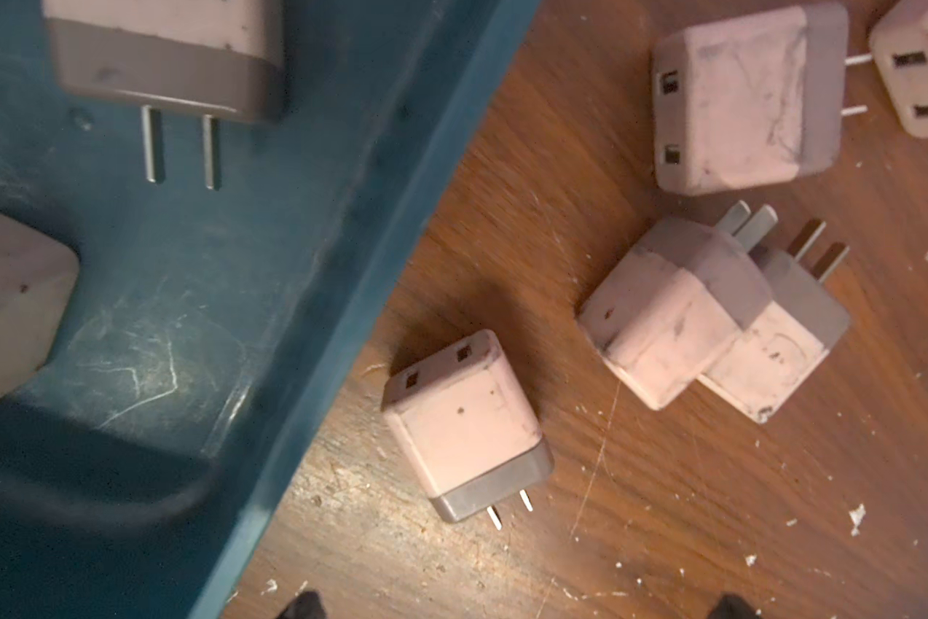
Operator: Is the blue bin located at (38, 533) leftward or rightward of the gripper?
Robot: left
Operator: Let me know the depth of the blue bin located at (38, 533). Measure in inches. Number only.
Robot: 5.9
